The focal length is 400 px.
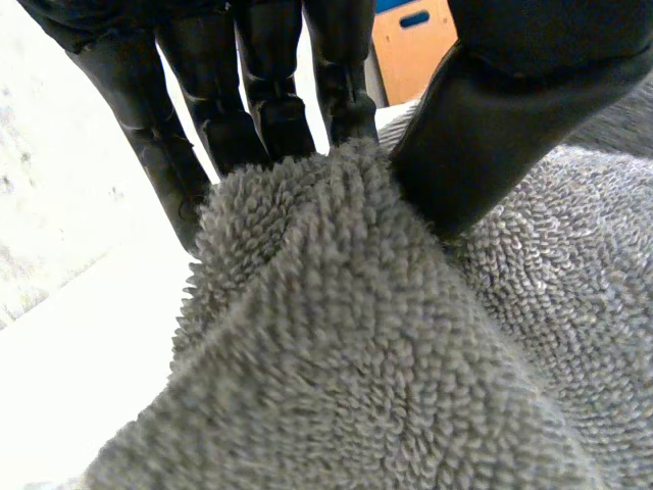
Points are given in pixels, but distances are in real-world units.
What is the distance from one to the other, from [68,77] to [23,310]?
12.81 inches

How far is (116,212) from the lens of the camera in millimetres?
613

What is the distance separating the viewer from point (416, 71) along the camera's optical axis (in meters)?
1.239

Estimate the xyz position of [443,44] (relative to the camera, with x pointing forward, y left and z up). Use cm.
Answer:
(116.6, -34.0, 59.9)

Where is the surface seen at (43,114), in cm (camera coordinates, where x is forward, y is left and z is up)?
(53.0, 38.0, 17.9)

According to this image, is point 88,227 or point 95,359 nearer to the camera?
point 95,359

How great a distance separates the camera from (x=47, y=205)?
0.535m

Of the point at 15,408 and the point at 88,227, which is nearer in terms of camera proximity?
the point at 15,408

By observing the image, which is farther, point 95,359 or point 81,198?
point 81,198

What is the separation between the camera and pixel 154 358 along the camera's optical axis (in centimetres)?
34.3

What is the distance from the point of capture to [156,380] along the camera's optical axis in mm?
320

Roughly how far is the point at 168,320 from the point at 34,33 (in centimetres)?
44.3

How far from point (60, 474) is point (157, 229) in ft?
1.337

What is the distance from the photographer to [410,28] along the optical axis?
1.180 m

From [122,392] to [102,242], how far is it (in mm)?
346

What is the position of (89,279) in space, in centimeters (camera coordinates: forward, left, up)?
(54.3, 32.5, -4.2)

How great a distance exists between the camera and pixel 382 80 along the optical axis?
1.340 m

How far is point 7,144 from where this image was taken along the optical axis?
49.9 centimetres

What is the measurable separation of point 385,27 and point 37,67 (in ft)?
3.221

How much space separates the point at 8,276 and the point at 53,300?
58 mm

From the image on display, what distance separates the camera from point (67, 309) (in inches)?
19.10
